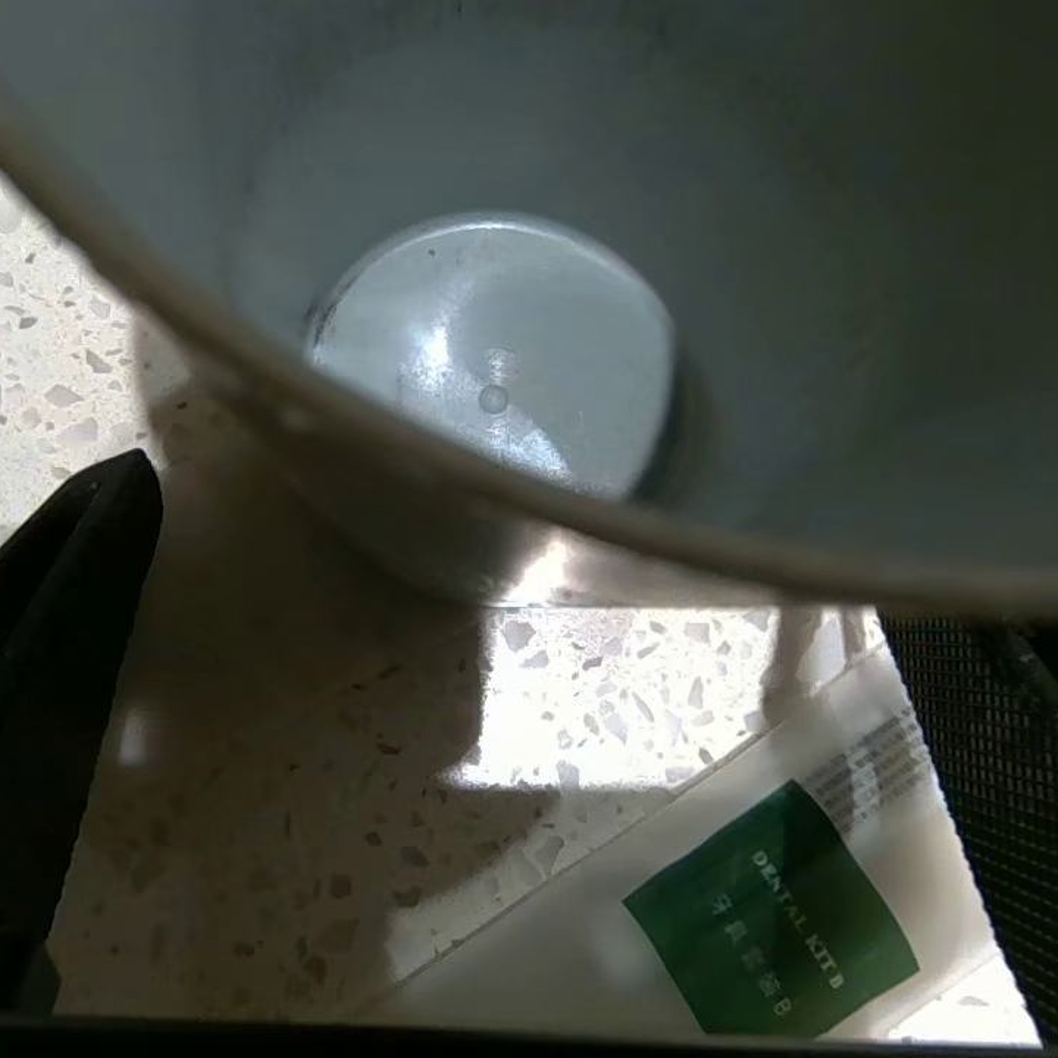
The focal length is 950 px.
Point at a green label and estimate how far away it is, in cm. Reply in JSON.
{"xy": [769, 927], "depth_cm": 11.7}
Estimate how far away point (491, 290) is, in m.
0.141
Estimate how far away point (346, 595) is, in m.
0.134
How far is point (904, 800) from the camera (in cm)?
12.4
